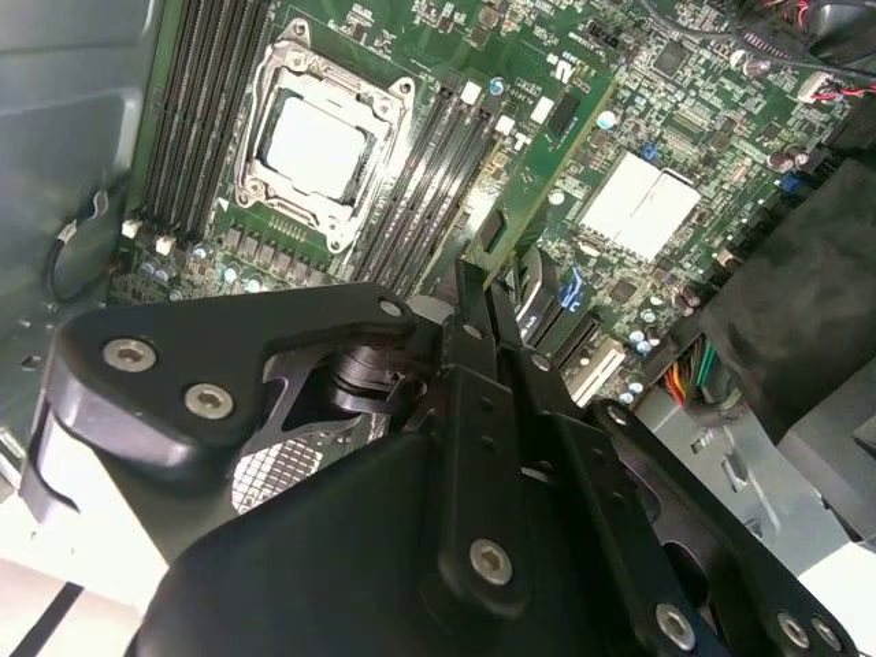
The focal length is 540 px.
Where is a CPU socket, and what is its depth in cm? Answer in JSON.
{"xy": [323, 130], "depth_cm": 27.0}
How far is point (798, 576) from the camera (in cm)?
19.7
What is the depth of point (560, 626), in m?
0.068
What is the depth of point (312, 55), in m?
0.256
